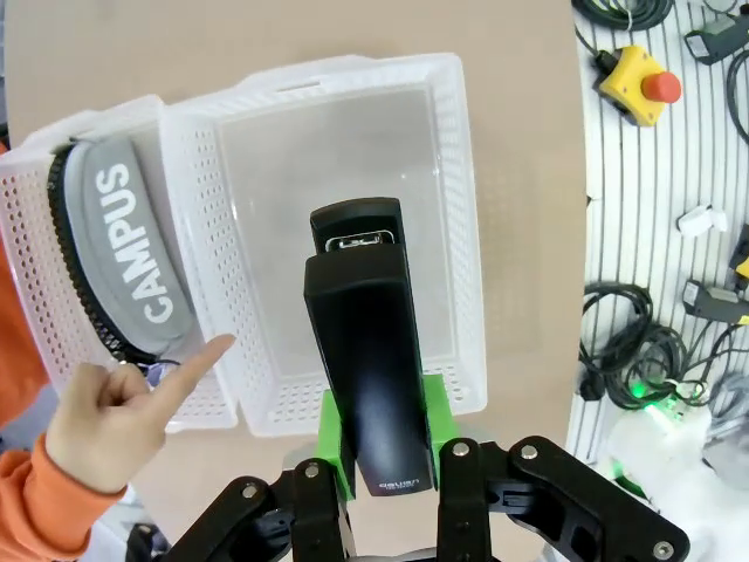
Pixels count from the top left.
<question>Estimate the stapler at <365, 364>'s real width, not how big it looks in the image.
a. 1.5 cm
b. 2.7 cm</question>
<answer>b.</answer>
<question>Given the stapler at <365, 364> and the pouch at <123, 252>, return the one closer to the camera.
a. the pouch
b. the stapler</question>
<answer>b.</answer>
